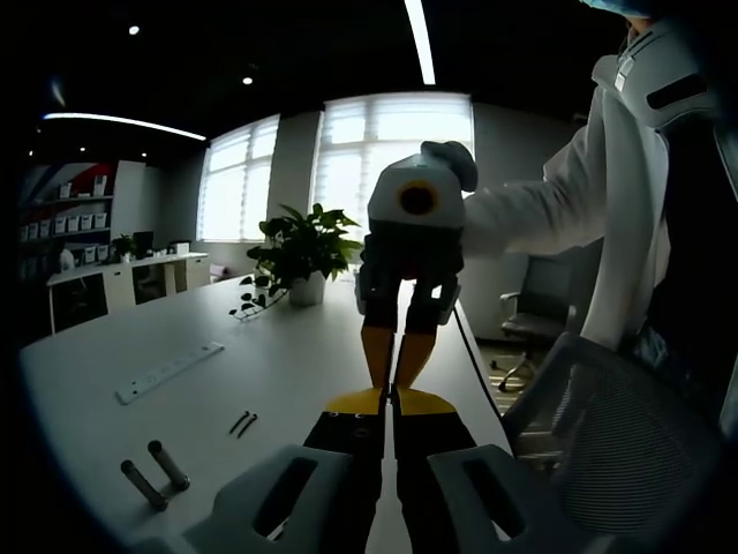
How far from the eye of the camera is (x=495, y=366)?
1856 millimetres

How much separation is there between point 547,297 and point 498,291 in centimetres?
62.3

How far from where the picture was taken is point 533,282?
178.2 centimetres

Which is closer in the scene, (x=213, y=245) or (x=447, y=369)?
(x=447, y=369)

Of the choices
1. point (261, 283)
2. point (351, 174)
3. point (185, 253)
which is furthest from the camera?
point (185, 253)

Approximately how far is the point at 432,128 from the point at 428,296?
2.660m

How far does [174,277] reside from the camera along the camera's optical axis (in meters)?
2.435

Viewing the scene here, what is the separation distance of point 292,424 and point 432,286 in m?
0.274

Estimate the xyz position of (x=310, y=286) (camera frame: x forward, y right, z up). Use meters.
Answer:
(0.817, -0.253, -0.019)

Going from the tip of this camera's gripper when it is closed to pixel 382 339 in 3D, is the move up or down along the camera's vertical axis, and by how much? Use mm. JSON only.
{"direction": "up", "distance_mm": 21}

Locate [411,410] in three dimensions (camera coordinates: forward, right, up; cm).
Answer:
(8.8, 1.1, -5.2)

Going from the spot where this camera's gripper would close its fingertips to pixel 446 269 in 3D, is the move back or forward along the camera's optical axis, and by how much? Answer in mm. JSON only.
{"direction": "forward", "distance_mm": 67}

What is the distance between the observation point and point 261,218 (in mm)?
2919

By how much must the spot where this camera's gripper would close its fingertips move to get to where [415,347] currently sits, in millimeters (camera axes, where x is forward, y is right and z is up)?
(34, 16, 17)

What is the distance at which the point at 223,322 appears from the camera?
0.589 m

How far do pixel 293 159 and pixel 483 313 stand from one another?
2789 millimetres

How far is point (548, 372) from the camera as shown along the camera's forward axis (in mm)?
266

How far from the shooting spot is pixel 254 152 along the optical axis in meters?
2.836

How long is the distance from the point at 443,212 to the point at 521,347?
99.64 inches

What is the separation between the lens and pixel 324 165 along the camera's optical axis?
2546mm

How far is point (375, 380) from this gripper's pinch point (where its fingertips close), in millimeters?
26

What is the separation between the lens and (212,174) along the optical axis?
122.22 inches

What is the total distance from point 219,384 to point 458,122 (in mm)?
2821

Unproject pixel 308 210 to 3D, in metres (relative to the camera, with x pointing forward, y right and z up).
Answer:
(2.602, -0.858, 0.801)

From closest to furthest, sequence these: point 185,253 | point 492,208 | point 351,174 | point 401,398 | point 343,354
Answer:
point 401,398 → point 492,208 → point 343,354 → point 351,174 → point 185,253

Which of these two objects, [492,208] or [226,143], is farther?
[226,143]

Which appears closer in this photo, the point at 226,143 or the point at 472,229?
the point at 472,229
